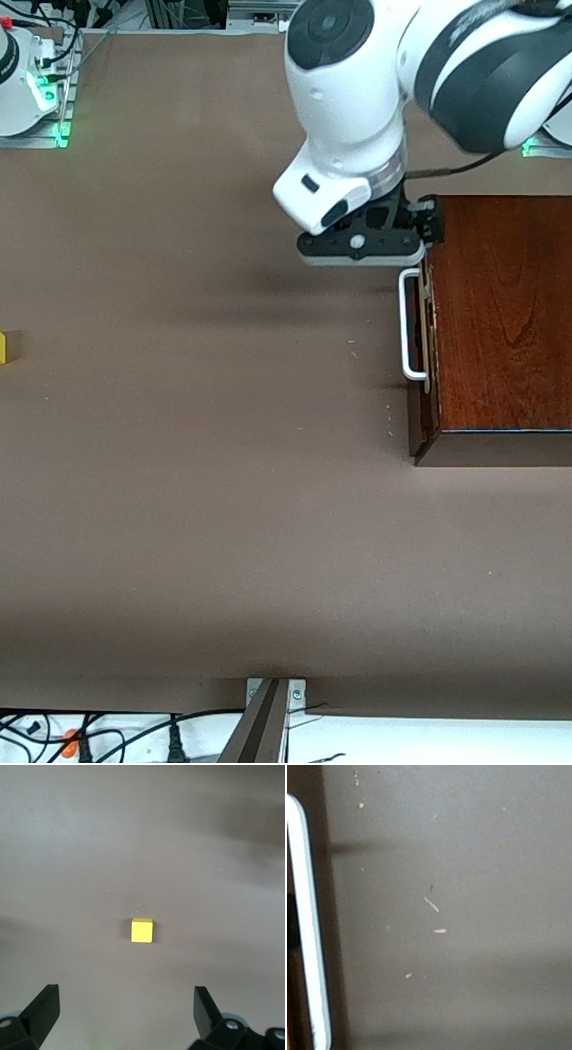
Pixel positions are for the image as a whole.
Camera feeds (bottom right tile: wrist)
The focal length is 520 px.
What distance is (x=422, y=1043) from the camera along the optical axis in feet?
1.488

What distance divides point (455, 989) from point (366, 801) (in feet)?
0.571

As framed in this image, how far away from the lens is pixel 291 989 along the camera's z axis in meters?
0.312

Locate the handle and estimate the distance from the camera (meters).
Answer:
(307, 934), 0.280 meters

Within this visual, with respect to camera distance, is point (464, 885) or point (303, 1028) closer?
point (303, 1028)

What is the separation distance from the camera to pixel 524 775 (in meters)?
0.413

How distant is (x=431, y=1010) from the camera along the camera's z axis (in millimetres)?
449

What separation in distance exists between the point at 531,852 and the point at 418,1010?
0.162 m

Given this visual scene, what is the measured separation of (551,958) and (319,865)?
200mm

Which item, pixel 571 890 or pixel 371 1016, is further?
pixel 371 1016

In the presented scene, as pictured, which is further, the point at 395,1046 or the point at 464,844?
the point at 395,1046

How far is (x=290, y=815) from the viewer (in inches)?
10.67

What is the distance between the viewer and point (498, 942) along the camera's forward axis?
435 millimetres

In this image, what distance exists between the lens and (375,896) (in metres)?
0.437

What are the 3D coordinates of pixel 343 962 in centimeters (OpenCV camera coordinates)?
(-7.5, 4.8, 44.7)

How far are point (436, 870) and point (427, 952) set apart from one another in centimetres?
6.9

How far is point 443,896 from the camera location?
0.433 meters

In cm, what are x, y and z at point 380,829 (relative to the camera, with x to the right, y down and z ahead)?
(-4.1, -6.5, 42.8)
